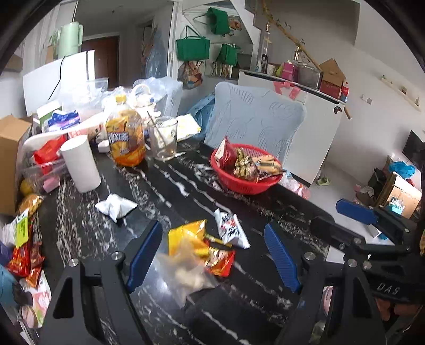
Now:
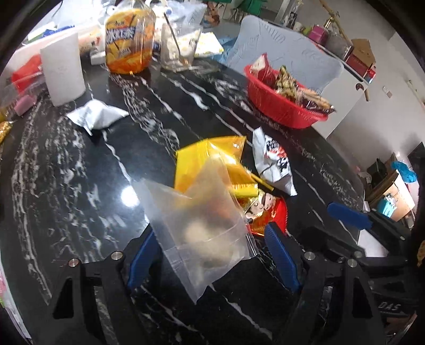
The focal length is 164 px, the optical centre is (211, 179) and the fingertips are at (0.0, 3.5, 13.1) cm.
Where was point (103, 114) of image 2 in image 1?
[121, 208]
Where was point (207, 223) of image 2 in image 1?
[185, 269]
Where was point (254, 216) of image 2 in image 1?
[212, 264]
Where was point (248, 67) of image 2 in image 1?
[213, 154]
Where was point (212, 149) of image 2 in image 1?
[184, 232]
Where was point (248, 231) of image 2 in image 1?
[209, 272]
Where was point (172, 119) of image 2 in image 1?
[165, 207]
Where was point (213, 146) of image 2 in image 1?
[185, 230]
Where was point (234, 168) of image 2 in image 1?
[195, 241]
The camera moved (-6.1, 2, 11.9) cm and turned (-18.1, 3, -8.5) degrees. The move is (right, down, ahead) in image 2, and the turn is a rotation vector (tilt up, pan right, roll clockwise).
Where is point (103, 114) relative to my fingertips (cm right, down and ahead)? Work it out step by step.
In image 1: (121, 208)
Lens distortion: too large to triangulate
Depth ≈ 15.8 cm
Right of the camera ≈ -13.5 cm
Down from the camera ≈ -8.1 cm
From the fingertips = (right, down, depth) − fingertips = (-13.5, -8.1, 15.8) − (0.0, 3.5, 13.1) = (-13.5, -11.6, 2.7) cm
Between the fingers? no
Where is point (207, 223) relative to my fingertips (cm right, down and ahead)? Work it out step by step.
In image 1: (185, 269)
Lens distortion: too large to triangulate
Depth ≈ 11.3 cm
Right of the camera = (x − centre x) × depth ÷ focal length = (207 − 211) × 11.3 ÷ 164 = -0.3 cm
Down from the camera = (y − centre y) × depth ÷ focal length = (223 − 179) × 11.3 ÷ 164 = 3.0 cm
From the fingertips = (right, down, depth) − fingertips = (-0.3, 3.0, 11.3) − (0.0, 3.5, 13.1) = (-0.3, -0.5, -1.8) cm
Between the fingers? yes
